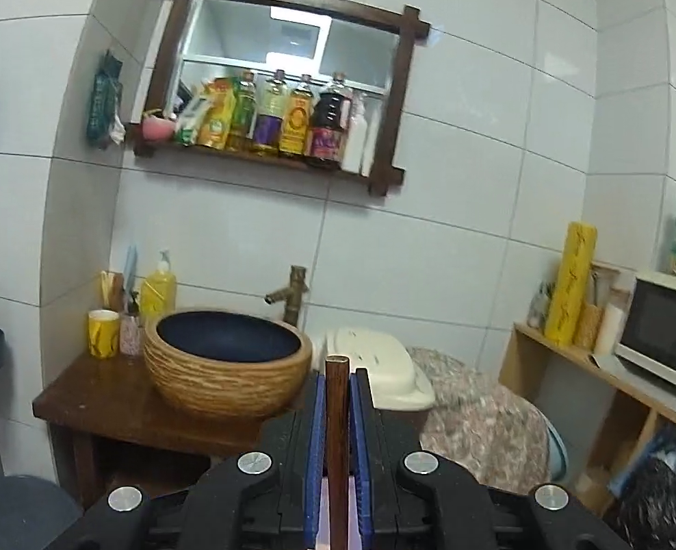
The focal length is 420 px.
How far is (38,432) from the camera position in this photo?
2.377ft

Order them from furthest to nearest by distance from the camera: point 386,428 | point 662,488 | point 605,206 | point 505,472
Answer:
1. point 605,206
2. point 505,472
3. point 662,488
4. point 386,428

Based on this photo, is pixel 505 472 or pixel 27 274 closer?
pixel 27 274

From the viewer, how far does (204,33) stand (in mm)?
1006

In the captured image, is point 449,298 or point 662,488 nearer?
point 662,488

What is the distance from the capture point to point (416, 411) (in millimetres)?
755

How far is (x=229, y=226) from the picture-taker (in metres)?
1.113

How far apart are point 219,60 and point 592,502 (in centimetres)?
163.1

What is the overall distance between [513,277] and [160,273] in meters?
1.064

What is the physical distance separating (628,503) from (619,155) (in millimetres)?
1034

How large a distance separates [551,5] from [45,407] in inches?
73.73

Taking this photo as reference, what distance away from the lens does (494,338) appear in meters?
1.310

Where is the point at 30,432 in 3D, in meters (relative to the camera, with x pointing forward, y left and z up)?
(0.721, 0.703, -0.360)

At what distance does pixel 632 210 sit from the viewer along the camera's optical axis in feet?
3.411

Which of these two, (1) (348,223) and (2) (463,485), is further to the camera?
(1) (348,223)

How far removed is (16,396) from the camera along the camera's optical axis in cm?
70.3

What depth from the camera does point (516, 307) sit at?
1.303 m

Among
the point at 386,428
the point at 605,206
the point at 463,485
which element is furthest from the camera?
the point at 605,206

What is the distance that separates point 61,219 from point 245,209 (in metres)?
0.501

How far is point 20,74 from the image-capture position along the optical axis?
591mm

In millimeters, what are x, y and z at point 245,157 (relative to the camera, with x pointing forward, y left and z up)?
(994, 227, 291)

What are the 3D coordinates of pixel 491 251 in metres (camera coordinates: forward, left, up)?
(1.251, -0.479, 0.073)

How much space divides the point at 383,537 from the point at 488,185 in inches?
50.18
